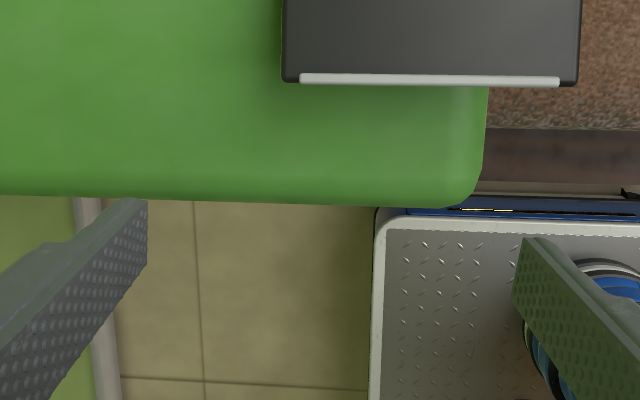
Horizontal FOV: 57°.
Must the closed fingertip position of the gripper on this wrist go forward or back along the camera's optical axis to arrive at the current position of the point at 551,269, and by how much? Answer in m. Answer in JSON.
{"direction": "back", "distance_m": 0.028}

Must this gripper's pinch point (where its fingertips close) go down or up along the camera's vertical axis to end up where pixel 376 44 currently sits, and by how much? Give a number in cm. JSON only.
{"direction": "up", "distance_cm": 10.1}

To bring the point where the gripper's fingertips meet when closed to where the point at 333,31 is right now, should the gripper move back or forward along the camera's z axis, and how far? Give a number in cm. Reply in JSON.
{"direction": "forward", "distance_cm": 11.4}

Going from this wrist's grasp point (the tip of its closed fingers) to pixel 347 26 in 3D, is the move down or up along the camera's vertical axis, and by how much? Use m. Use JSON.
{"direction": "up", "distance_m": 0.111}

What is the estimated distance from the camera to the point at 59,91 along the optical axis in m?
0.400

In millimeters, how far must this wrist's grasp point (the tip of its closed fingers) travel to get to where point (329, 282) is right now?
1083

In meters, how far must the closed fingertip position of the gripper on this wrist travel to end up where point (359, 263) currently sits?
1.061

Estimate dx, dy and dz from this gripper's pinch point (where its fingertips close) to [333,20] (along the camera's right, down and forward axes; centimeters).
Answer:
(0.3, -11.5, 11.3)

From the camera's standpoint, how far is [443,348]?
100.0cm

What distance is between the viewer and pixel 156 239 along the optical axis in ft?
4.213

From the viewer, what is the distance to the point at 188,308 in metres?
1.327

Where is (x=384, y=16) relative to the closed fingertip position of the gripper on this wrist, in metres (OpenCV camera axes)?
(0.030, -0.116, 0.111)

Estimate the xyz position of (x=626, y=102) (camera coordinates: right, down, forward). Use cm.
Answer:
(31.0, -9.9, 60.0)

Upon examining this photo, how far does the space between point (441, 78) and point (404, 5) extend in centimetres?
4.4

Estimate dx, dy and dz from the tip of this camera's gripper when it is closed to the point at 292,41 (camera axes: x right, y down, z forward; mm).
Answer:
(-20, -104, 116)

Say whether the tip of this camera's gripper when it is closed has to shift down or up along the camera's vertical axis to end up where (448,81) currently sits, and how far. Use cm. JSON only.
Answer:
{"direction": "up", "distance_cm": 8.0}

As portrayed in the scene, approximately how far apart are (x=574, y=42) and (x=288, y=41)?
0.151 metres

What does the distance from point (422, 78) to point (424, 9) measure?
0.037 metres

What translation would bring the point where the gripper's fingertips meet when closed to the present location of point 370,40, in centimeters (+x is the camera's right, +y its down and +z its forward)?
(2.3, -10.4, 11.2)

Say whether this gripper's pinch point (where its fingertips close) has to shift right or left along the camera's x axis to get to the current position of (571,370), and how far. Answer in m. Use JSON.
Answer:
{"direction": "right", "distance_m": 0.063}
